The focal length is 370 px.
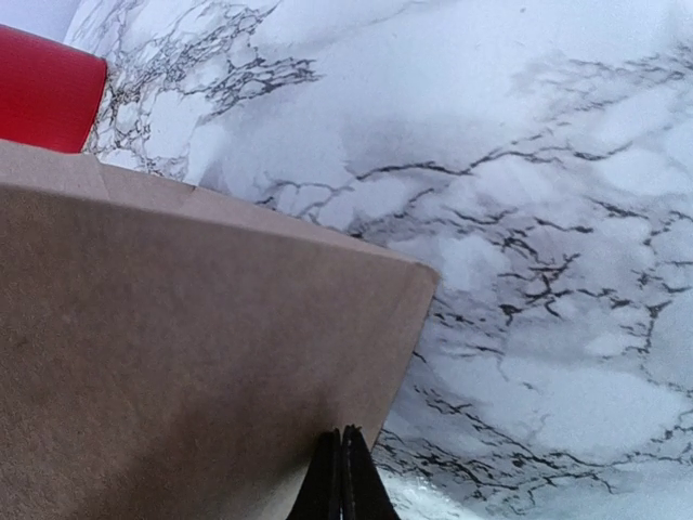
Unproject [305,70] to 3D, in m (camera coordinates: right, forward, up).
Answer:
(-0.013, 0.135, 0.073)

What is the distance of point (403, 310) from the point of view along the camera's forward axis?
0.09 meters

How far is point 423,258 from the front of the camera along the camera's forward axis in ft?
0.35

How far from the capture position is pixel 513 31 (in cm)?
9.4

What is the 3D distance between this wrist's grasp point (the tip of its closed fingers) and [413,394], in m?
0.03

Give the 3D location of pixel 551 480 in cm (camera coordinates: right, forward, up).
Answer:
(6.1, 8.1, -6.3)

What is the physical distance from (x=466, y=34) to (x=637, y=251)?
0.08m

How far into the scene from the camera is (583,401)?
80 mm

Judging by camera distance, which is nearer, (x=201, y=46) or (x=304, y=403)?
(x=304, y=403)

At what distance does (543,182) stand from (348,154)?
0.06 metres

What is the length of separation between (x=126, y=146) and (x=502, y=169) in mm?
224

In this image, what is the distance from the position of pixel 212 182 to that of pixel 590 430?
0.17 metres

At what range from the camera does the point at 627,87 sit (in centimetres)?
7.6

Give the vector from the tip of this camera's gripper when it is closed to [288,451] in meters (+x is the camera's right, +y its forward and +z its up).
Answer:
(-0.012, -0.016, 0.007)

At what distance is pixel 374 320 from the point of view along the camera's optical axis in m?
0.09

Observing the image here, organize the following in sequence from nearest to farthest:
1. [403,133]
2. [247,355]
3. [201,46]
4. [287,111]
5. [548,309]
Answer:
[247,355], [548,309], [403,133], [287,111], [201,46]

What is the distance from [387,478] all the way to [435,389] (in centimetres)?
3.6

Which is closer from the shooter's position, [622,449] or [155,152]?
[622,449]

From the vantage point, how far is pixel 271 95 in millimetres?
144

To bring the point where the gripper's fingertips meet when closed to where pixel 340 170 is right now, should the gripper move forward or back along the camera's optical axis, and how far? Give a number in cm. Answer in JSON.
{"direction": "forward", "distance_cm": 3.0}

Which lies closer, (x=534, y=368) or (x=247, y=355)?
(x=247, y=355)

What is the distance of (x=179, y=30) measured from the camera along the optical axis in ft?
0.64

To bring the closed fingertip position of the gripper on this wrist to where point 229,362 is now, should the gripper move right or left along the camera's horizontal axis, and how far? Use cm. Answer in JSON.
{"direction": "left", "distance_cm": 1.9}

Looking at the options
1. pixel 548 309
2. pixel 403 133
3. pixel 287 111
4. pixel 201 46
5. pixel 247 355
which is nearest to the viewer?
pixel 247 355

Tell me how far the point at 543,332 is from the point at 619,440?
4.0 centimetres

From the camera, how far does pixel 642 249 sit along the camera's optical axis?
0.07m

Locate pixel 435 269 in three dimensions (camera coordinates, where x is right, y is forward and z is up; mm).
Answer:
(28, 105, -4)
